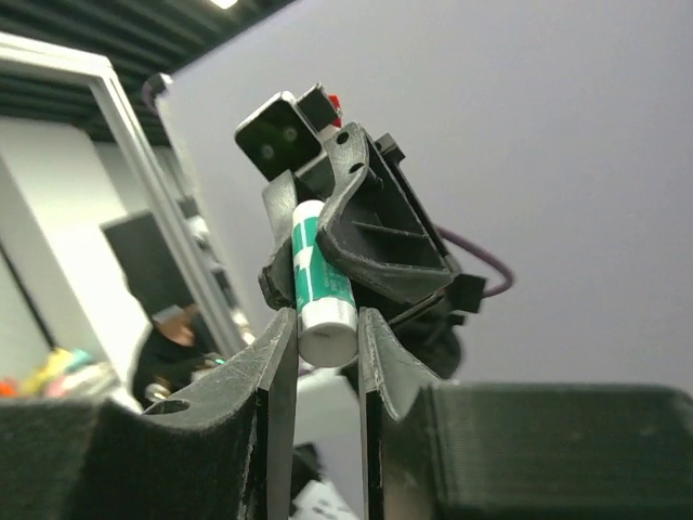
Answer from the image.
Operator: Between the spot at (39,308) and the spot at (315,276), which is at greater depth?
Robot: The spot at (39,308)
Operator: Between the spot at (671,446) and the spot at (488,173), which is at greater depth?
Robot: The spot at (488,173)
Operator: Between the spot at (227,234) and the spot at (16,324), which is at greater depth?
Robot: The spot at (16,324)
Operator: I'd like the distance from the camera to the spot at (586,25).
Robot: 576 mm
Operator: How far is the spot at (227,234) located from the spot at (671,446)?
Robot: 803 mm
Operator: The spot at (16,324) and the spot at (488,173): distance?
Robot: 3344 mm
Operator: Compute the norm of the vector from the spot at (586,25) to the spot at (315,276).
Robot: 600 mm
